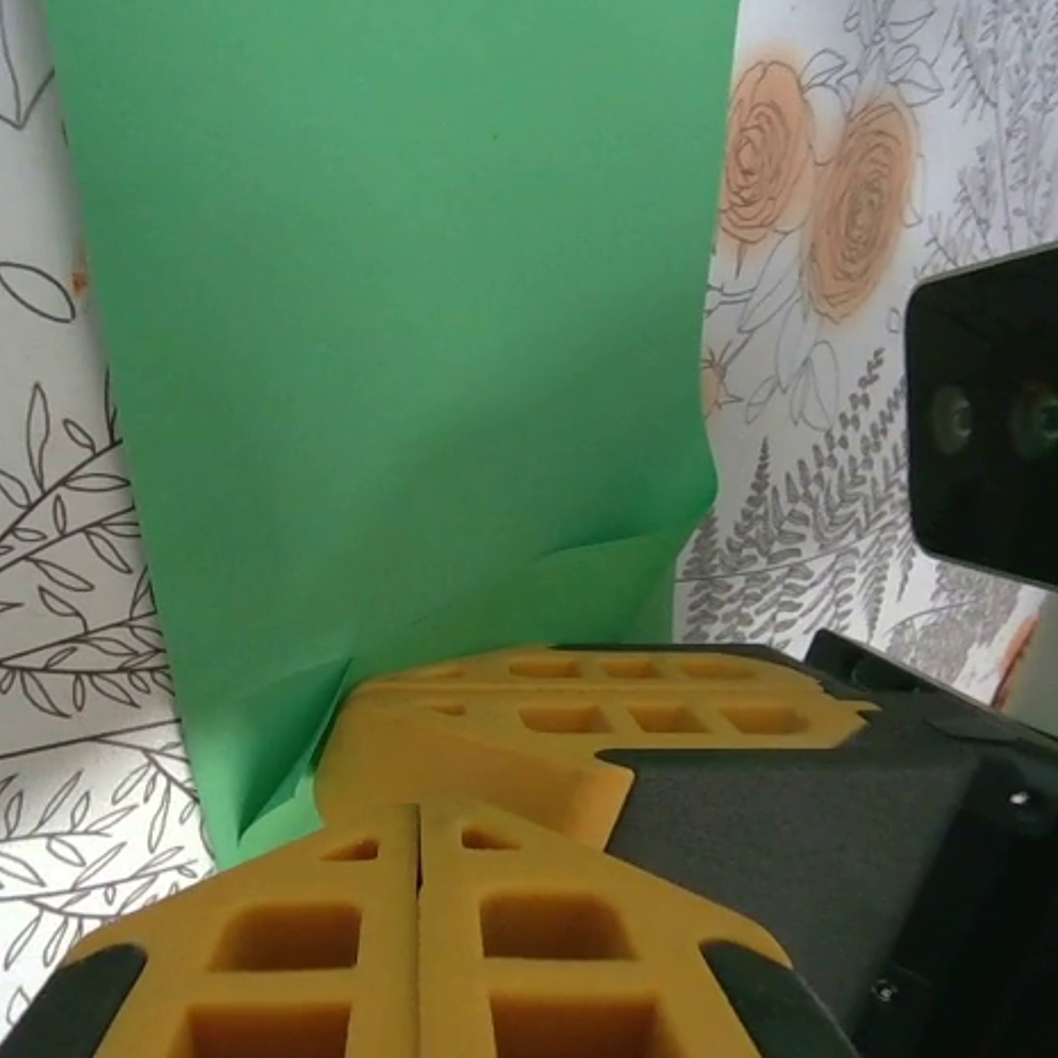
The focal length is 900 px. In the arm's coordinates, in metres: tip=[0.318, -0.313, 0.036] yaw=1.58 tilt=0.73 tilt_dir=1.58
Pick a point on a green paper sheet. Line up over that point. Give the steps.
Green paper sheet: pixel (399, 205)
Where the gripper would land: (283, 731)
Offset right in the picture ≈ 0.020 m
Offset up in the picture ≈ 0.060 m
Picture right, in the arm's axes = (cos(yaw), sin(yaw)) = (cos(1.58), sin(1.58)) = (-0.009, 1.000)
Picture up, in the arm's axes = (-sin(yaw), cos(yaw)) = (-1.000, -0.009)
Move = offset right * picture right + offset up * picture up = 0.020 * (-0.009, 1.000) + 0.060 * (-1.000, -0.009) = (-0.060, 0.019) m
Goal = tip + move = (0.318, -0.313) + (-0.060, 0.019) = (0.258, -0.294) m
Distance to move = sqrt((-0.060)^2 + 0.019^2) = 0.063 m
Already lined up (within 0.02 m)? 0.063 >= 0.02, so no
